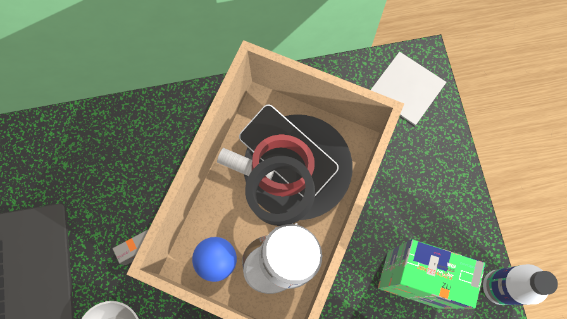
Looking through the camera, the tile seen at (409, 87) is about 92.3 centimeters away.
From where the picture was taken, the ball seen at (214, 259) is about 78.5 centimeters away.
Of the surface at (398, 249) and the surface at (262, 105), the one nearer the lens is the surface at (398, 249).
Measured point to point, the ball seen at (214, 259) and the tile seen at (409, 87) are 43.7 centimeters apart.
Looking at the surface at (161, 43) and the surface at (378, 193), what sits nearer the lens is the surface at (378, 193).
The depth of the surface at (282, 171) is 86.2 centimeters.
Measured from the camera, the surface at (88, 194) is 88.1 centimeters away.
